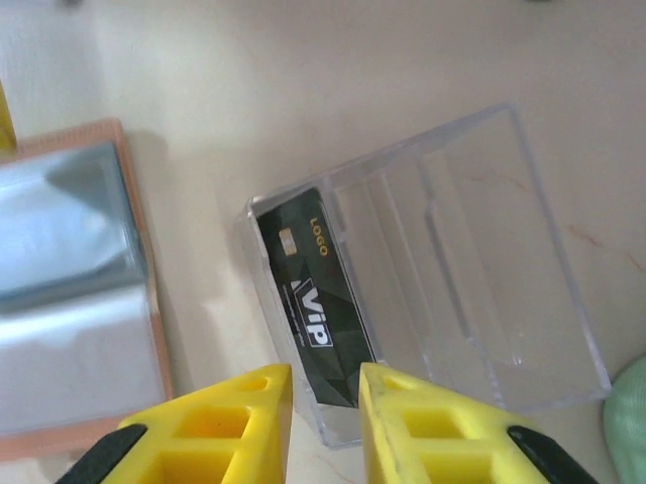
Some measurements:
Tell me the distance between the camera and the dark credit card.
6.1 inches

